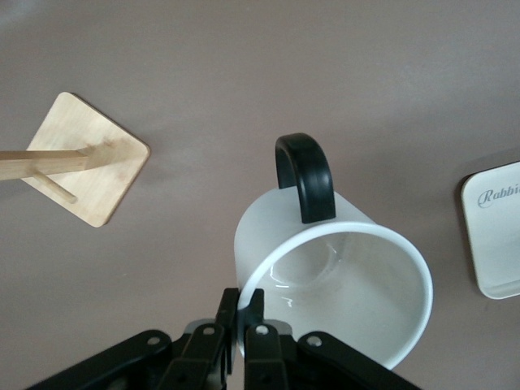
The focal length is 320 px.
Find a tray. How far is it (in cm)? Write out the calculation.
Location: (496, 236)
Edge pixels: (489, 169), (489, 297)
Apparent span = 297 − 169 = 128 px
Actual span ≈ 21.6 cm
Distance = focal length × actual span / apparent span = 320 × 21.6 / 128 = 54.0 cm
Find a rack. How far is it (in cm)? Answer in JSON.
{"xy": [81, 166], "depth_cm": 48.4}
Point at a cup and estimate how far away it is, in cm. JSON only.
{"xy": [349, 268], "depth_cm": 21.3}
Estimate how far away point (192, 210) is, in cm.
51.7
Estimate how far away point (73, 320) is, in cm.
54.7
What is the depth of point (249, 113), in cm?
49.2
